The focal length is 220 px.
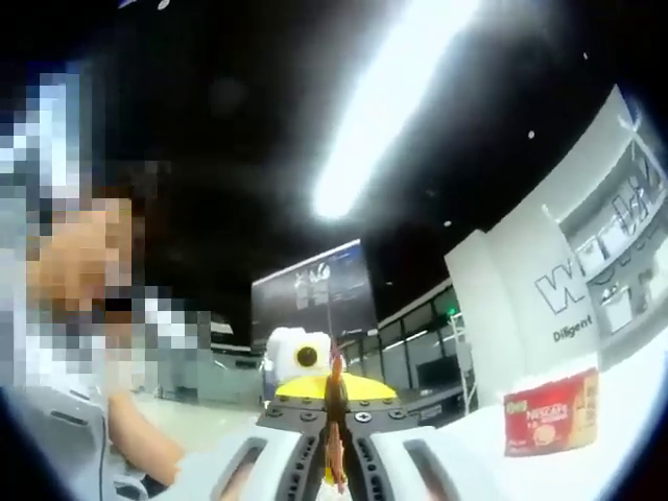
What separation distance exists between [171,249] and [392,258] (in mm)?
3081

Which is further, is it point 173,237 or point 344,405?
point 173,237

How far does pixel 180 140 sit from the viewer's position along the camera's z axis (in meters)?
1.364

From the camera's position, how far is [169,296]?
10.888ft

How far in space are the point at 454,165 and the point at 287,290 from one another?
195.0 cm

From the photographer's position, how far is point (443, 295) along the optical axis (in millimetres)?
3539

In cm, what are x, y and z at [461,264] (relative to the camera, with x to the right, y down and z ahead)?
(169.0, -6.3, 260.3)

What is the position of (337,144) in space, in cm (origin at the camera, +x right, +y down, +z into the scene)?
(2.0, -103.2, 161.5)

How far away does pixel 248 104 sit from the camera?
1265 mm

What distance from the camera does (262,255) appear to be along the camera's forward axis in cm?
271.5

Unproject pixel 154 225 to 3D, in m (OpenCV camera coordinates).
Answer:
(-2.262, -0.545, 2.046)

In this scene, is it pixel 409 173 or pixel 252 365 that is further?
pixel 252 365

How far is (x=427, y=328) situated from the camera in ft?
12.197

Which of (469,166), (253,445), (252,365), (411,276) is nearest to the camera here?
(253,445)

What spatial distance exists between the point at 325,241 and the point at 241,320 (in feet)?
9.037

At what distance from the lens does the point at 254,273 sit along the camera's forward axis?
3.009 m

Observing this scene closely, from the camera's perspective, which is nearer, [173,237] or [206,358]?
[173,237]

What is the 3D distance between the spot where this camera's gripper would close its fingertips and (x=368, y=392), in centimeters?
4.4

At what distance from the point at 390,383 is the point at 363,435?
4929 mm

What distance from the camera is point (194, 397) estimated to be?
3.237 metres

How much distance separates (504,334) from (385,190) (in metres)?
2.069

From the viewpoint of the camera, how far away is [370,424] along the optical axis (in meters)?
0.063

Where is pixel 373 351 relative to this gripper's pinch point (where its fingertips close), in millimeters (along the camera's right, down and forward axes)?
(867, 1846, 4697)

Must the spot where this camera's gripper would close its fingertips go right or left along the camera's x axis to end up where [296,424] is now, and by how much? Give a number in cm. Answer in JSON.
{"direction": "left", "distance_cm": 2.5}

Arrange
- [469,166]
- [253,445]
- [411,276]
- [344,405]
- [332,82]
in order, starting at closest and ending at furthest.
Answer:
[253,445] → [344,405] → [332,82] → [469,166] → [411,276]

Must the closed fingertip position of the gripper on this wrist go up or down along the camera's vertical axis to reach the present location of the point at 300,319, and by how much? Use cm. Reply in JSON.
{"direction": "down", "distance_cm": 13.6}

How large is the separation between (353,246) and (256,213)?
1.735 m
